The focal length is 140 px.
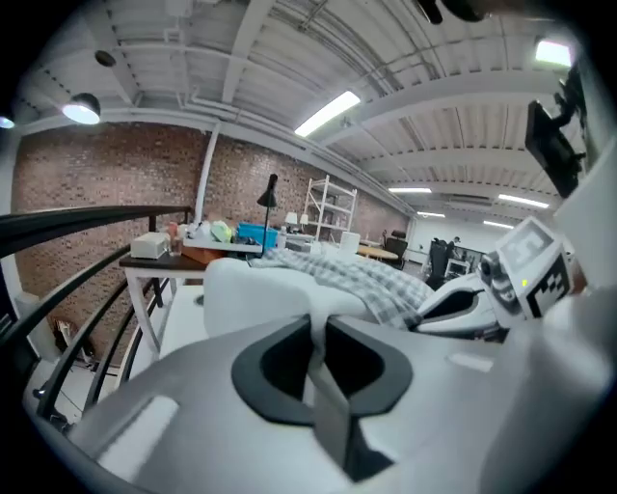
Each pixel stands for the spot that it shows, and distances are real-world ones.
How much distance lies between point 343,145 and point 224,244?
11.596ft

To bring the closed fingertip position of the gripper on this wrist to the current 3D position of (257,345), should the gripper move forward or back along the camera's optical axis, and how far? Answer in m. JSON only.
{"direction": "back", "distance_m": 0.049}

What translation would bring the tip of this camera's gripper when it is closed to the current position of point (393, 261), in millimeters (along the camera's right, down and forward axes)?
(1797, 357, 2894)

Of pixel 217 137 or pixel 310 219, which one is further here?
pixel 310 219

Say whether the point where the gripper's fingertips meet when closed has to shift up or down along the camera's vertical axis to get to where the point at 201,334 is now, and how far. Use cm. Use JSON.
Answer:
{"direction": "down", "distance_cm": 14.2}

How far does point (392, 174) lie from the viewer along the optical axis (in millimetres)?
3837

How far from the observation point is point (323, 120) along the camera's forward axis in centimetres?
157.5

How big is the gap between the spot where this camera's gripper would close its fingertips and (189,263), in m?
0.753

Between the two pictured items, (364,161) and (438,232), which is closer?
(364,161)

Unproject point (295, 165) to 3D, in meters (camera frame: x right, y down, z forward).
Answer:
(-0.385, -1.742, 3.016)

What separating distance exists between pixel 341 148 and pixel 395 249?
9.107 ft

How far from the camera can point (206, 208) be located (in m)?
2.244

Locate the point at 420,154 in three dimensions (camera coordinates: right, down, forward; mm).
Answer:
(2300, -1894, 2408)

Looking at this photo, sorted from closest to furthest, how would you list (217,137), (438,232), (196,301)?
1. (196,301)
2. (217,137)
3. (438,232)

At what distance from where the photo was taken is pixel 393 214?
556.2 centimetres

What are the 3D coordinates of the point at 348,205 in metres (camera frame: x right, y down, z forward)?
(1.027, -1.084, 4.069)

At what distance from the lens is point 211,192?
7.324ft

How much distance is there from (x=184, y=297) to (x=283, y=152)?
10.594 ft

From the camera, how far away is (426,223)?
4.588m

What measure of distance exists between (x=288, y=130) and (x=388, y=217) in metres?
4.849

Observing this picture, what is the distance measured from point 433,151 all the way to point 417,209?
3.068m

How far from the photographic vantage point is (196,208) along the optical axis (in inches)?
80.22

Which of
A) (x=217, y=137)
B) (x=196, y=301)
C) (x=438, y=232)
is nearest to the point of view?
(x=196, y=301)

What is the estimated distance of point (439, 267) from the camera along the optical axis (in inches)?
78.67

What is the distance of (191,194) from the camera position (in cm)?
204.8

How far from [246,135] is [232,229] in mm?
2644
